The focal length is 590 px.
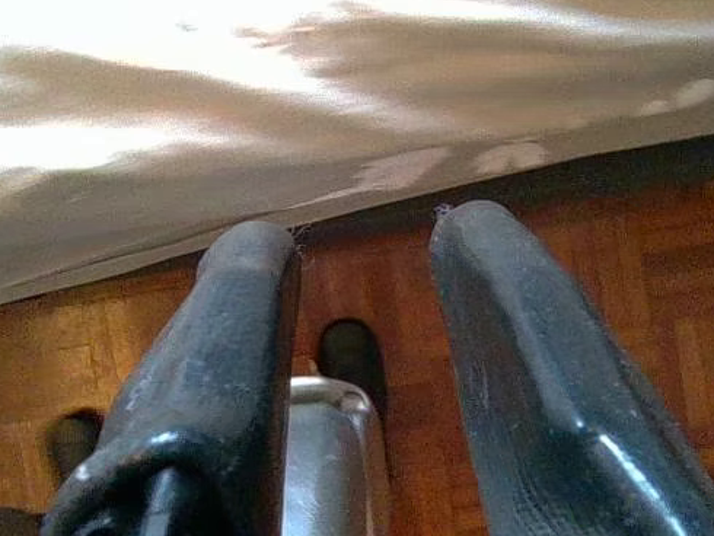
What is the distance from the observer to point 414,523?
69.3cm

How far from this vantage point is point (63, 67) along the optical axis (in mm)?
231

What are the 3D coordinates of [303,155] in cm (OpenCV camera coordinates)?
(-2.3, -4.9, 25.4)

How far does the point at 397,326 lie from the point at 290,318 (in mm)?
612

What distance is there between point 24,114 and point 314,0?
12.5 centimetres

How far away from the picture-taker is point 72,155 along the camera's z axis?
0.806 ft

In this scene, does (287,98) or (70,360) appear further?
(70,360)

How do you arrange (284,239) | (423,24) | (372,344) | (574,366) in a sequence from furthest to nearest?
(372,344), (423,24), (284,239), (574,366)

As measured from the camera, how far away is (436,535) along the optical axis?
68.9 cm

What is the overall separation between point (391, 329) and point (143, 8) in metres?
0.504

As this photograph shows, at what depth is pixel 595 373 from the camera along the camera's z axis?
59 mm

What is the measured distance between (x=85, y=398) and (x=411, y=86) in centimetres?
62.0

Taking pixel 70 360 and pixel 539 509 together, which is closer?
pixel 539 509

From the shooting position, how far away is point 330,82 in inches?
9.23

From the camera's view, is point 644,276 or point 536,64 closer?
point 536,64

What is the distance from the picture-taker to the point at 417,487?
0.686m

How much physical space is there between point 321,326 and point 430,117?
46.8cm

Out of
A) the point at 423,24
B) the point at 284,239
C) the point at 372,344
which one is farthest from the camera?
the point at 372,344

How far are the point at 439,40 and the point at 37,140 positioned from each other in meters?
0.168

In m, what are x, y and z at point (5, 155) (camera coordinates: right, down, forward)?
(-0.146, -0.047, 0.244)

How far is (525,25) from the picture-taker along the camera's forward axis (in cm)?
22.6

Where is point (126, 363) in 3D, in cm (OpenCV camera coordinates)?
(-27.6, 11.4, 69.5)

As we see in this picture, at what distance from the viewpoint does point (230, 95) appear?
0.771 ft
